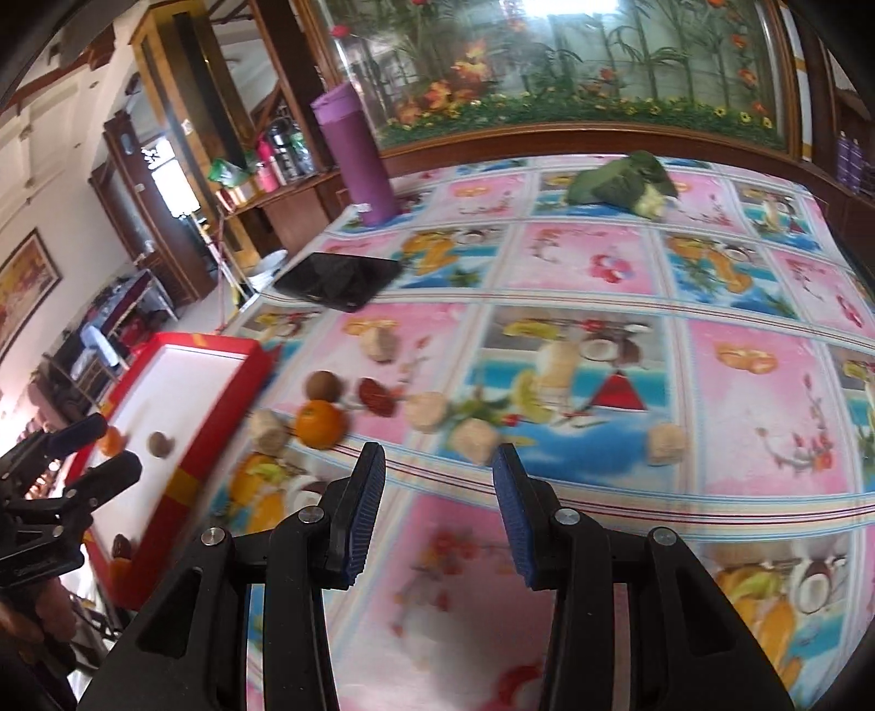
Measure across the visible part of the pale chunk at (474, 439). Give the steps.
Physical size ~ 2.2 cm
Opposite edges: (463, 457), (487, 421)
Apparent size = sqrt((487 - 463)**2 + (457 - 421)**2) = 43 px
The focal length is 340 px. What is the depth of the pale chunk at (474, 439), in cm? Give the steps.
Distance = focal length * physical size / apparent size = 340 * 2.2 / 43 = 17.4 cm
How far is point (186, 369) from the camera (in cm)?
31.0
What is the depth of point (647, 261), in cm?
24.0
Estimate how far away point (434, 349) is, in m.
0.237
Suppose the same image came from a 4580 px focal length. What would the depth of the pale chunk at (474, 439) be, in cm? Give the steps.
Distance = focal length * physical size / apparent size = 4580 * 2.2 / 43 = 234.3 cm
